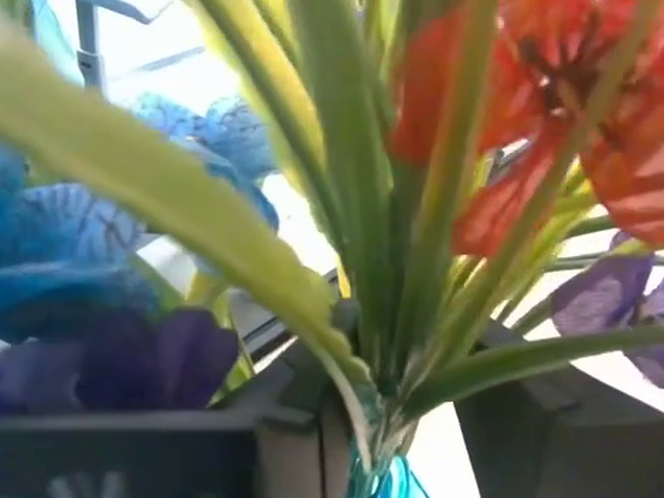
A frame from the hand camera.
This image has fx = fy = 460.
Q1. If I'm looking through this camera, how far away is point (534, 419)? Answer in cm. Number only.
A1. 6.3

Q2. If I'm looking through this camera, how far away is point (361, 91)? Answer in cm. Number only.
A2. 7.7

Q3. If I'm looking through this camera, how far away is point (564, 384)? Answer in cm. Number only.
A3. 6.3

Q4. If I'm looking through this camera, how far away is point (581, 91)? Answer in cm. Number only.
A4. 7.3

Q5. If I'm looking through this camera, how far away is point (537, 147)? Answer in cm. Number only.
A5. 7.8

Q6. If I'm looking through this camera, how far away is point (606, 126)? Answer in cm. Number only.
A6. 7.5

